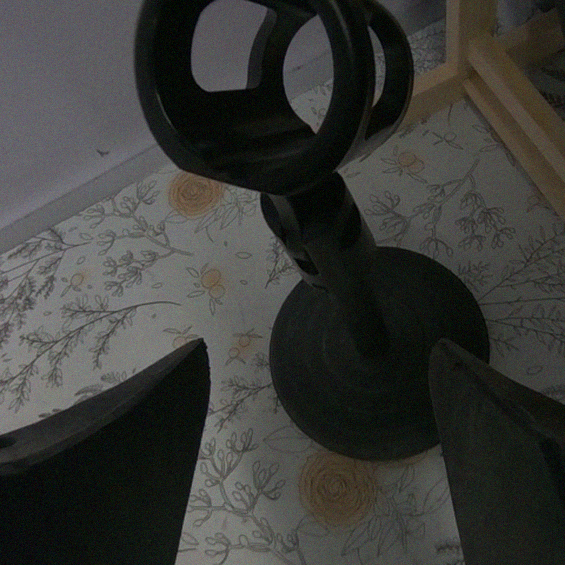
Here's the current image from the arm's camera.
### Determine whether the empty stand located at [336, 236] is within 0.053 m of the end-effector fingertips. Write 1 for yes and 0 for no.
1

